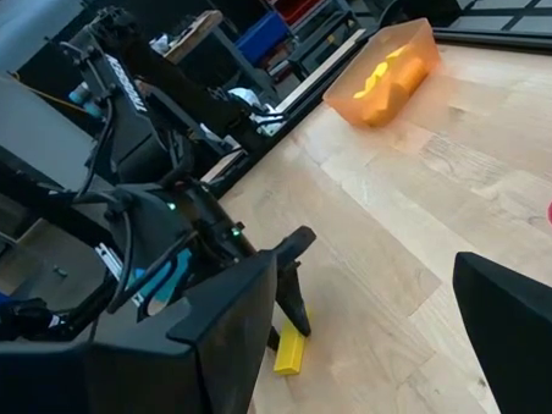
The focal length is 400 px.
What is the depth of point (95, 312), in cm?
85.3
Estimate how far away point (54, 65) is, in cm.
418.5
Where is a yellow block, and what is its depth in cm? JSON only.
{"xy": [291, 338], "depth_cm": 43.2}
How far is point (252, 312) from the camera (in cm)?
7.9
